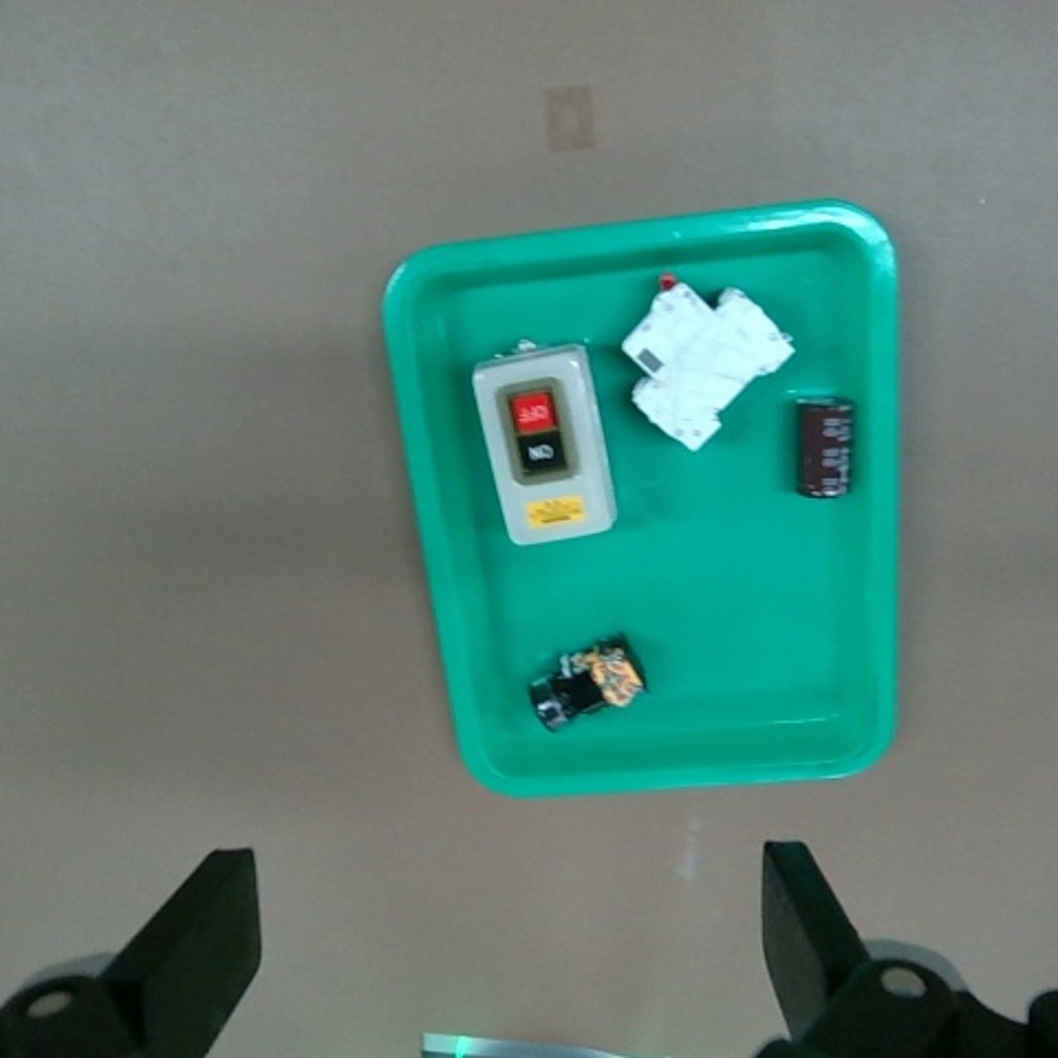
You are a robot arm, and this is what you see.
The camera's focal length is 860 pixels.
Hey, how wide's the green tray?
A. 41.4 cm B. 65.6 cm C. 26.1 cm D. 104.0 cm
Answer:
C.
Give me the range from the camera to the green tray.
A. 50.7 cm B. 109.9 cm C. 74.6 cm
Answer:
A.
